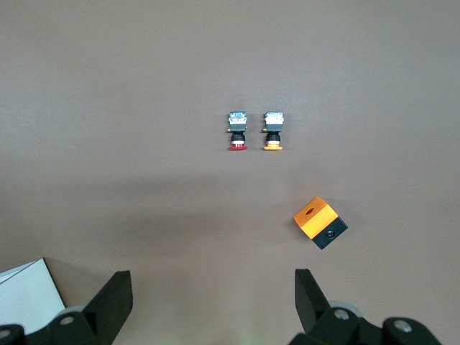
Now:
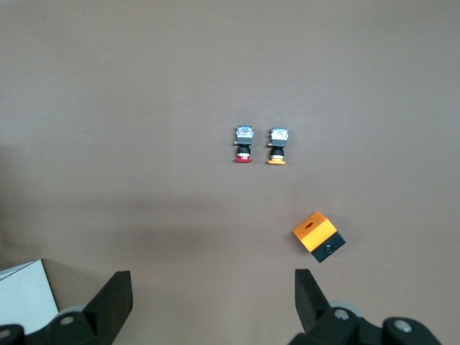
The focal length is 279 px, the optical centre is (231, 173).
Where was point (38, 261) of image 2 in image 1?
[40, 260]
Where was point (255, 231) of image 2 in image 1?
[255, 219]
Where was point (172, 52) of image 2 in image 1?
[157, 37]
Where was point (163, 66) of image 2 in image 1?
[148, 53]
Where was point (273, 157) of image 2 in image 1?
[269, 142]
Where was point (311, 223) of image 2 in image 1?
[312, 209]
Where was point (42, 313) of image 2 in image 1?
[48, 312]
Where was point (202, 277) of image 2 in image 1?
[204, 268]
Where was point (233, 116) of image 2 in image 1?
[225, 102]
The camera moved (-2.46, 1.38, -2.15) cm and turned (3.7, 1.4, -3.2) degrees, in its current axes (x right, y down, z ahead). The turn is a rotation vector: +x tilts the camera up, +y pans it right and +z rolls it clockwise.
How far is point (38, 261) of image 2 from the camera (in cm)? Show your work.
Match in image 1: (40, 260)
Lens distortion: small
With the camera's turn undone = (40, 260) rotated by (-3.7, -1.4, 3.2) degrees = (20, 270)
Parallax in x = 20 - 38 = -18 px
Pixels from centre = 20 - 231 = -211 px
Depth = (focal length * move right - pixels from centre * move ahead) / parallax = (279 * (-2.46) - (-211) * (-2.15)) / (-18) = (-686.34 - 453.65) / (-18) = -1139.99 / (-18) = 63.3 cm
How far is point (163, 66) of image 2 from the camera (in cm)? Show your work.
Match in image 1: (148, 53)
Lens distortion: small
With the camera's turn undone = (148, 53) rotated by (-3.7, -1.4, 3.2) degrees = (149, 69)
Parallax in x = 149 - 163 = -14 px
Pixels from centre = 149 - 231 = -82 px
Depth = (focal length * move right - pixels from centre * move ahead) / parallax = (279 * (-2.46) - (-82) * (-2.15)) / (-14) = (-686.34 - 176.3) / (-14) = -862.64 / (-14) = 61.6 cm
